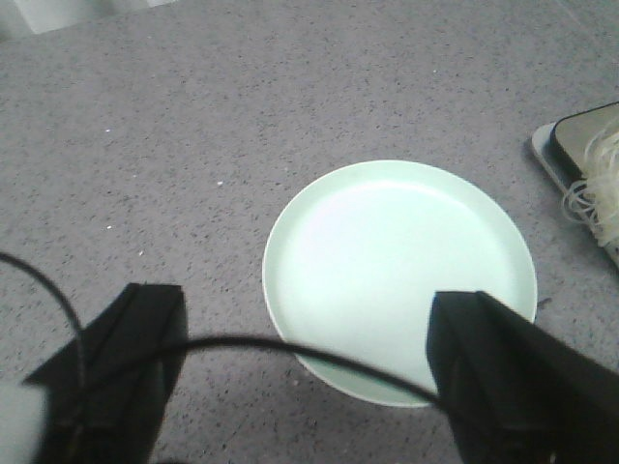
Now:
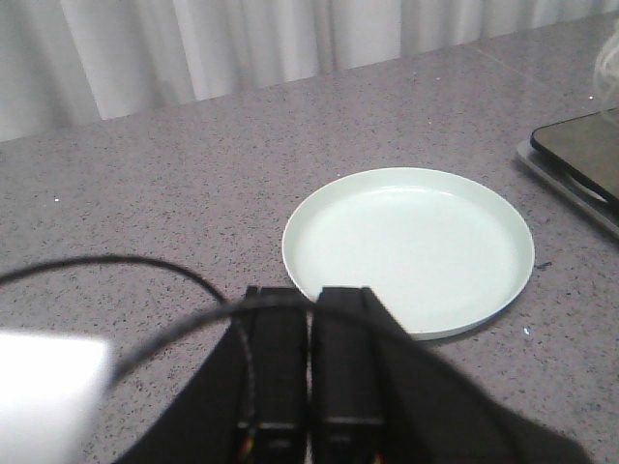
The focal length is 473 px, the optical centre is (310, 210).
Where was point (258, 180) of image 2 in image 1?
[232, 153]
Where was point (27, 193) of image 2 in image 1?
out of view
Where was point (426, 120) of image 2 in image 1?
[429, 66]
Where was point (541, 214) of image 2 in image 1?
[547, 228]
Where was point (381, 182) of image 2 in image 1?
[375, 175]
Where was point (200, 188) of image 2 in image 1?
[165, 162]
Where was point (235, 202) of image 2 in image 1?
[207, 187]
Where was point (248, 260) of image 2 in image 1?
[225, 275]
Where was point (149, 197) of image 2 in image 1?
[105, 172]
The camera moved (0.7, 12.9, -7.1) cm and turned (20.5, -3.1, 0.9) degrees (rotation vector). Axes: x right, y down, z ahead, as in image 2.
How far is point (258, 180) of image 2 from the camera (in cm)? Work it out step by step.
In image 1: (232, 153)
Lens distortion: small
Corrected for the turn = (232, 153) rotated by (-20.5, 3.1, -0.9) degrees = (257, 326)
Parallax in y = 326 - 180 = 146 px
Pixels from centre = 326 - 210 = 116 px
Depth = (focal length · move down - pixels from centre · move ahead) / parallax = (473 · 12.9 - 116 · (-7.1)) / 146 = (6101.7 - (-823.6)) / 146 = 6925.3 / 146 = 47.4 cm
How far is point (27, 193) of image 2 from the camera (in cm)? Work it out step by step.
In image 1: out of view, so can't triangulate
Estimated depth ≈ 50.2 cm
